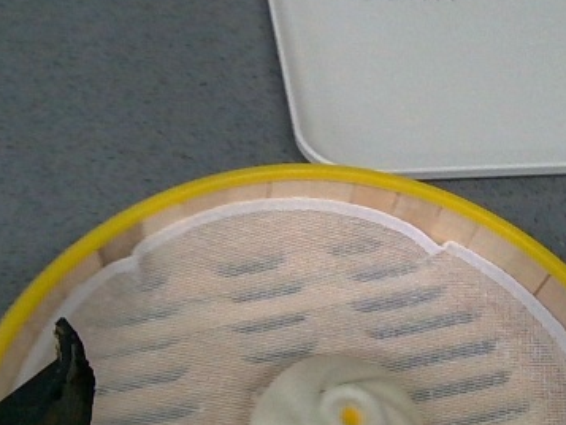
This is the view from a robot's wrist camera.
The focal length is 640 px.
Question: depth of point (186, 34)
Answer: 41.0 centimetres

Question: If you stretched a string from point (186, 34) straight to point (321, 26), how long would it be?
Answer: 8.9 centimetres

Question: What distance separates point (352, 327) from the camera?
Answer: 24.5 centimetres

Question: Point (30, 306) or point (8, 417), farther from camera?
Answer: point (30, 306)

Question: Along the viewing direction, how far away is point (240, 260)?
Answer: 25.5 centimetres

